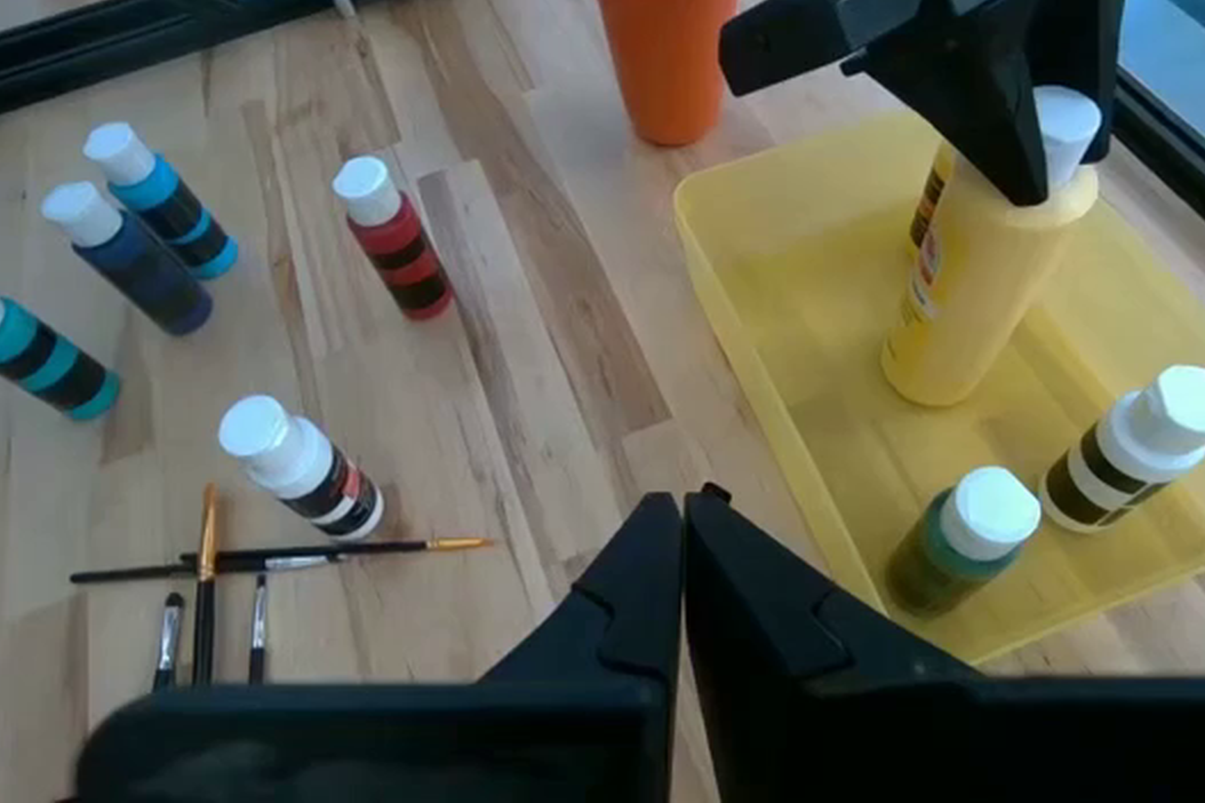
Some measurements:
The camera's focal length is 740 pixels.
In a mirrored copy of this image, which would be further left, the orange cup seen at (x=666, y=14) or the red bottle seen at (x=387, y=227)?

The orange cup.

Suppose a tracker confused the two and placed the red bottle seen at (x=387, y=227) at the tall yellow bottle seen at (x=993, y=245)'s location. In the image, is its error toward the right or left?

Right.

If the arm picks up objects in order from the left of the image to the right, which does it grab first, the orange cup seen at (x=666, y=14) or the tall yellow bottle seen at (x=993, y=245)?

The orange cup.

